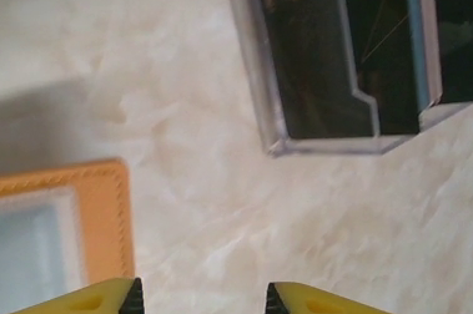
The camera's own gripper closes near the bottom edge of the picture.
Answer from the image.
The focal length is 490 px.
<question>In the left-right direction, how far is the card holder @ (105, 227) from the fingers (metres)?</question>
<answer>0.029 m left, roughly.</answer>
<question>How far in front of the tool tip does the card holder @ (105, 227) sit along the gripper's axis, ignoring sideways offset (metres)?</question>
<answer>Around 0.046 m to go.</answer>
